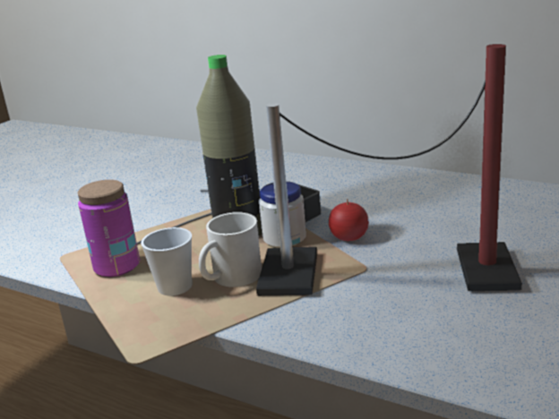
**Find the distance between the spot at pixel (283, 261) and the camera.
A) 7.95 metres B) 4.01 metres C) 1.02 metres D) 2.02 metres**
C

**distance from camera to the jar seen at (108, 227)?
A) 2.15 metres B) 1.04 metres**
B

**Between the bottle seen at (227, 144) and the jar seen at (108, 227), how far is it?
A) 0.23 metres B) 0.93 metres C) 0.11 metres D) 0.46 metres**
A

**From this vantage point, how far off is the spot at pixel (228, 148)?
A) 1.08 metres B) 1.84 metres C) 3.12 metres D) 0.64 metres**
A

